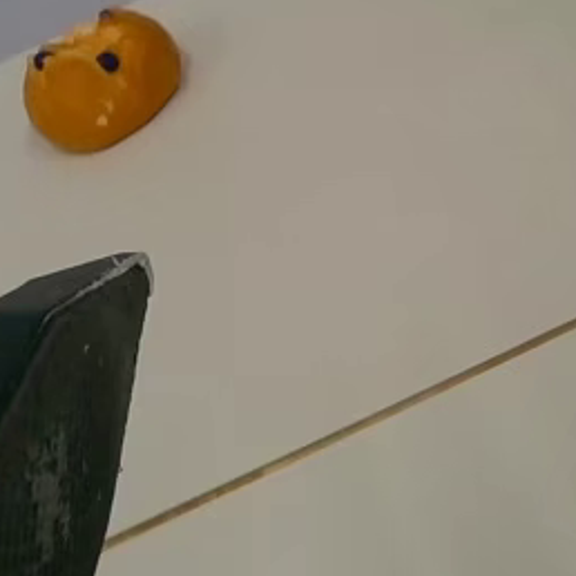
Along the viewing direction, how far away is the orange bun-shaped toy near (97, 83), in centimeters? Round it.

Estimated at 44 cm.

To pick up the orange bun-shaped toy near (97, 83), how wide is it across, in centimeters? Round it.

Close to 8 cm.

